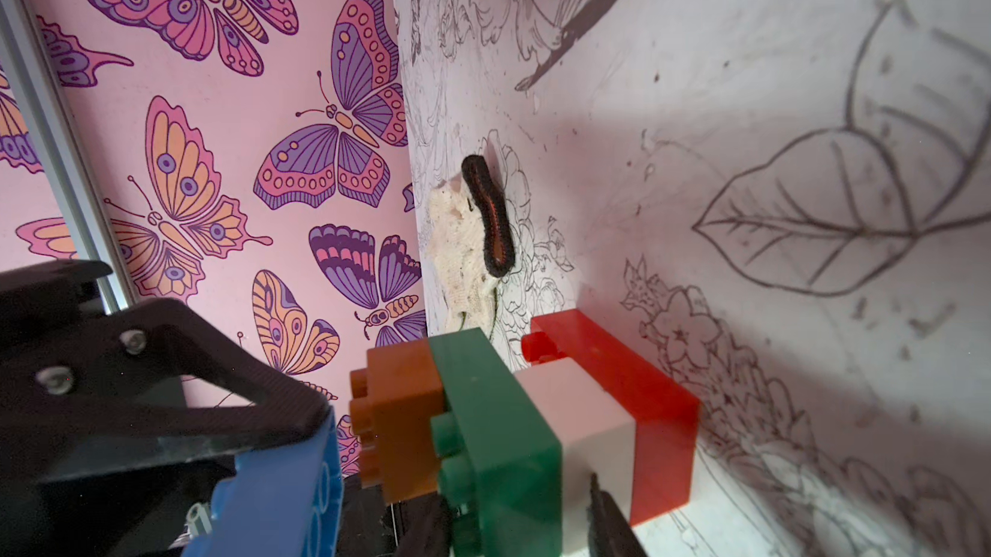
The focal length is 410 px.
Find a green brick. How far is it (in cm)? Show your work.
Pixel: (494, 441)
Opposite edges: (442, 462), (560, 447)
Size in pixels = sqrt((560 - 442)^2 + (462 - 447)^2) = 119 px
True size: about 2.6 cm
Distance = focal length * true size / size in pixels = 410 * 2.6 / 119 = 9.0 cm
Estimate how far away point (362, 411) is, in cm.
10.4
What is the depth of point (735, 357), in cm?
8.8
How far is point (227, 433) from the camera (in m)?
0.108
